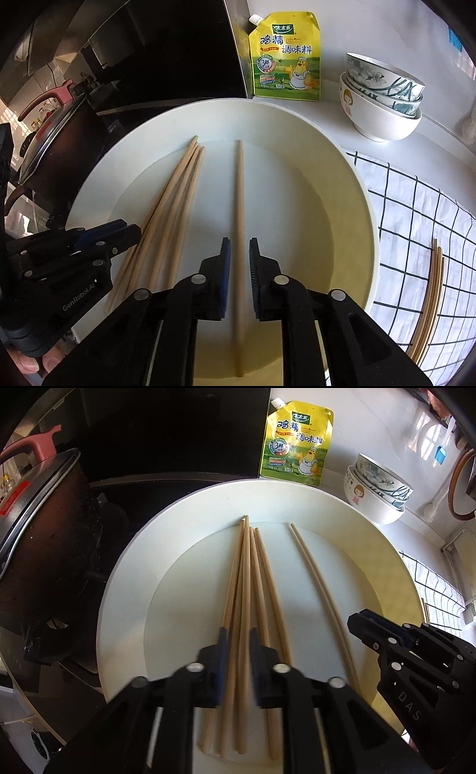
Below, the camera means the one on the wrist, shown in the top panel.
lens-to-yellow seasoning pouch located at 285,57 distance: 23.1cm.
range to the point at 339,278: 11.1cm.
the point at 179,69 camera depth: 27.2cm.
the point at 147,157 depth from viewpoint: 21.6cm.
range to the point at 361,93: 15.4cm.
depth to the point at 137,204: 19.8cm.
